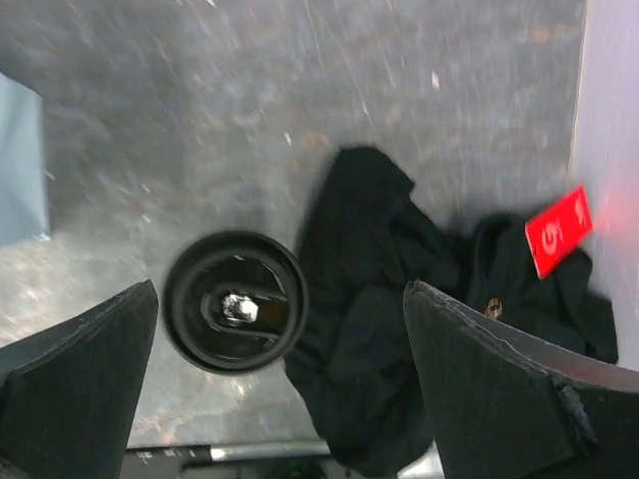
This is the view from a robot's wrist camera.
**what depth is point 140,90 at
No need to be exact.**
34 centimeters

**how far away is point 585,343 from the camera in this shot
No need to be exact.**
44 centimeters

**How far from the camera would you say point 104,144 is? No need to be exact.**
33 centimeters

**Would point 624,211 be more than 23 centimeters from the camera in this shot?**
yes

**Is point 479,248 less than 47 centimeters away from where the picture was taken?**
yes

